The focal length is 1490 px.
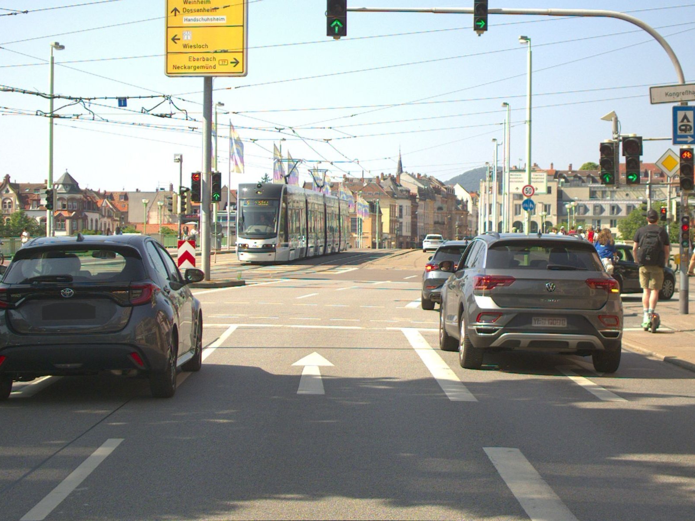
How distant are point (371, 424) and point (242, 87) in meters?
32.9

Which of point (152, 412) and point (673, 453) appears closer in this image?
point (673, 453)

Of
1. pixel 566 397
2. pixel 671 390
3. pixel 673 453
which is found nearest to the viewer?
pixel 673 453

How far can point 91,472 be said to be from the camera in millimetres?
9404

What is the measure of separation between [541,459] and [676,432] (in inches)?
77.5

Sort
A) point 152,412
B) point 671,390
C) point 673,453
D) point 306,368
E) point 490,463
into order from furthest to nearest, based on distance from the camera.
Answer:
1. point 306,368
2. point 671,390
3. point 152,412
4. point 673,453
5. point 490,463

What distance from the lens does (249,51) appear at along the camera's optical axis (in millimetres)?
41353

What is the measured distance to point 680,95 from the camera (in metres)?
28.6

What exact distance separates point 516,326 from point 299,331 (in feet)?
23.2

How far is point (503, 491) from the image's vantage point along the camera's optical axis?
884 cm

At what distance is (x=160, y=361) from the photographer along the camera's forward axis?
40.8ft

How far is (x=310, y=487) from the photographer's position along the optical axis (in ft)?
29.1

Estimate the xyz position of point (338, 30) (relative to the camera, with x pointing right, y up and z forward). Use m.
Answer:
(-0.18, 4.37, 28.42)

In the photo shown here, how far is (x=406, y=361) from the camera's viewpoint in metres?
17.4

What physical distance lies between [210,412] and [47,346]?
1.47 metres

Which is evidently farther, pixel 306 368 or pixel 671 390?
pixel 306 368

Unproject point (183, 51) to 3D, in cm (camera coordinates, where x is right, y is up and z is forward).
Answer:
(-460, 582, 4154)

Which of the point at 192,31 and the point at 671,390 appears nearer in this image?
the point at 671,390

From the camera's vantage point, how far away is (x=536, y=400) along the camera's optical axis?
44.9 ft

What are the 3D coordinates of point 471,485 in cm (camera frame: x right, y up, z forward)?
(75, -135, 904)

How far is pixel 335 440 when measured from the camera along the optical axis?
1093 centimetres

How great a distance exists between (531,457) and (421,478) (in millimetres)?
1264

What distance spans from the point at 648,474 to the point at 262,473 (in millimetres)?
2491
